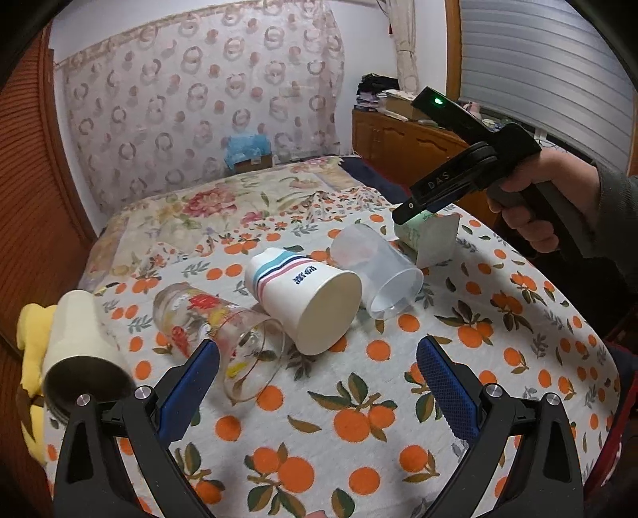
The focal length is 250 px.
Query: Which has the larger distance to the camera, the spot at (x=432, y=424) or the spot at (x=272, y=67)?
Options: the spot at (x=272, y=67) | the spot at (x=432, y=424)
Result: the spot at (x=272, y=67)
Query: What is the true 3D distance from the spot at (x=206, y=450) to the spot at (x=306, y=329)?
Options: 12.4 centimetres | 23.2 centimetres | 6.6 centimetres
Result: 12.4 centimetres
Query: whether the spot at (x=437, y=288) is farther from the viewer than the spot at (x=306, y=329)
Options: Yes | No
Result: Yes
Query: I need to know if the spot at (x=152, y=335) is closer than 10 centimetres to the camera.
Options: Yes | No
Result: No
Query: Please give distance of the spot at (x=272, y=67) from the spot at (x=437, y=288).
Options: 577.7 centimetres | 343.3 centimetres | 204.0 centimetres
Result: 204.0 centimetres
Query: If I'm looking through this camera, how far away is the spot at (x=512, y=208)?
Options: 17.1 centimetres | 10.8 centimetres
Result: 17.1 centimetres
